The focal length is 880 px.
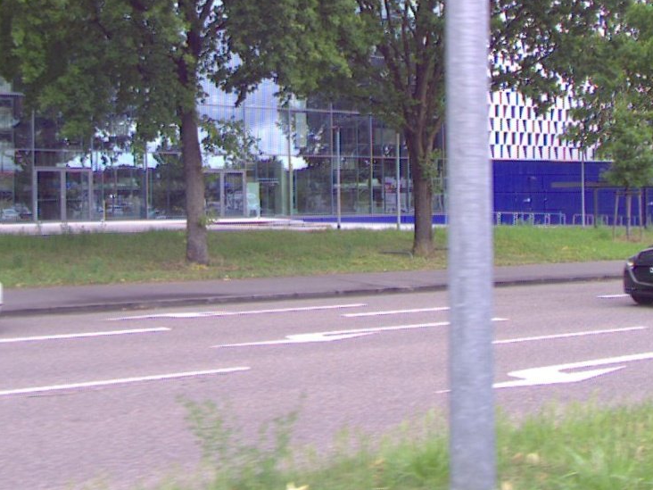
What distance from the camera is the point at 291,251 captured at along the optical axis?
24343 mm

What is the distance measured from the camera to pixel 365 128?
47166 millimetres

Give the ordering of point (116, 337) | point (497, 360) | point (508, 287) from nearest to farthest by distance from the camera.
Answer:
point (497, 360) → point (116, 337) → point (508, 287)

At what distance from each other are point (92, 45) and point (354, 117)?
3981cm

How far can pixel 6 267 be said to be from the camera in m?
11.1

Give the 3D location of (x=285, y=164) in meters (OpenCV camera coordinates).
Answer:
(-2.11, -3.86, 43.88)

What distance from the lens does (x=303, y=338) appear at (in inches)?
380

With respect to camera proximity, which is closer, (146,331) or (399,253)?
(146,331)

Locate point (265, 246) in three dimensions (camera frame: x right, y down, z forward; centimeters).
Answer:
(-175, 6, 2442)

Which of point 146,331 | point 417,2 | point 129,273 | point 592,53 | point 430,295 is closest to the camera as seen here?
point 146,331

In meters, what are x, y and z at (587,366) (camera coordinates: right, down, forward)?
(2.18, 0.97, 7.86)

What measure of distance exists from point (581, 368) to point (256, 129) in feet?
49.5

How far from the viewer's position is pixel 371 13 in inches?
939

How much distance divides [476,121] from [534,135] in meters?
53.3

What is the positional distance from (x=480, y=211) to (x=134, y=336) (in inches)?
273

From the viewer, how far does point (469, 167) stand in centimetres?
375

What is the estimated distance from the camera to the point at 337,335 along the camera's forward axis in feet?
32.5

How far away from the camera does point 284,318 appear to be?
38.4 ft

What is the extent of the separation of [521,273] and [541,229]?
11.4 metres

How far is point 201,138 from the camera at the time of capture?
21765 millimetres

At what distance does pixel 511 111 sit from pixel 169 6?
3983cm

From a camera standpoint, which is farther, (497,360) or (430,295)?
(430,295)

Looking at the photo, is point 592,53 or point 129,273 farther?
point 592,53
